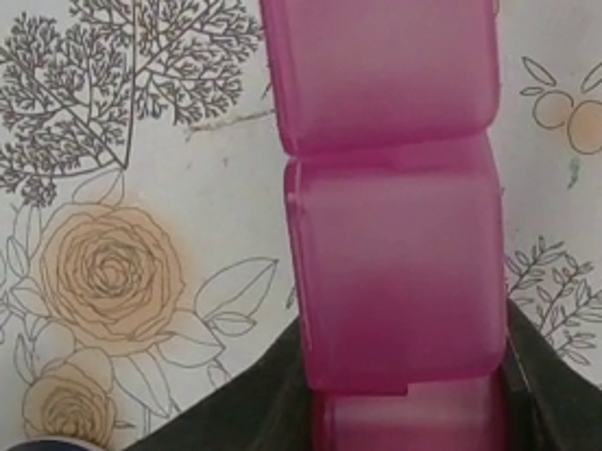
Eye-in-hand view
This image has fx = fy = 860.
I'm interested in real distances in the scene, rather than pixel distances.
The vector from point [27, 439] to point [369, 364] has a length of 6.9 inches.
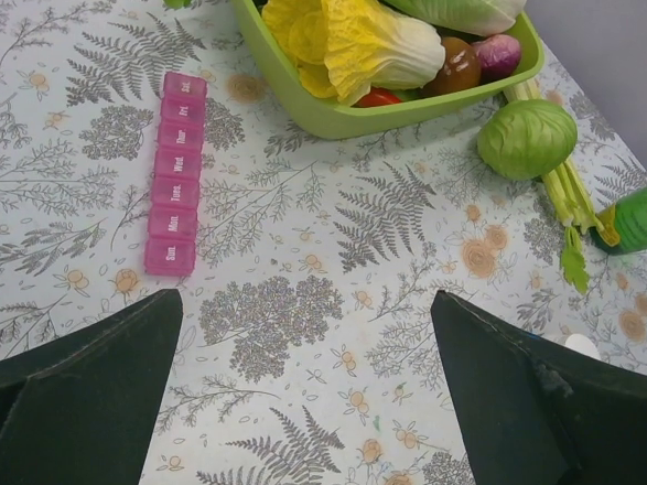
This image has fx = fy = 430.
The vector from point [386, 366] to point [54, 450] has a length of 13.7 inches.
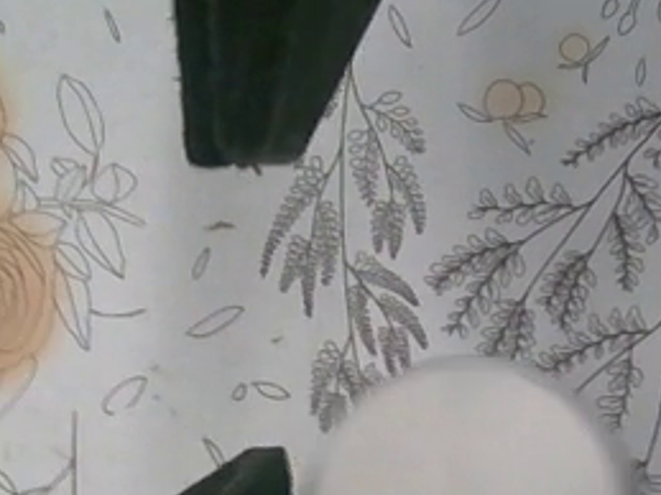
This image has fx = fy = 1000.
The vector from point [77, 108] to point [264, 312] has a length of 2.5 inches.
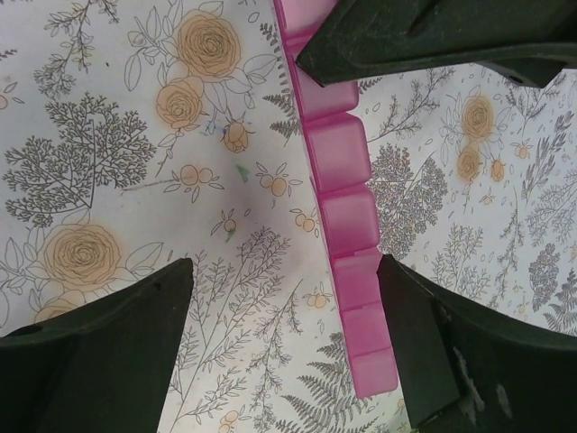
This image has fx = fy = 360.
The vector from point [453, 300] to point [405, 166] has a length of 8.2 inches.
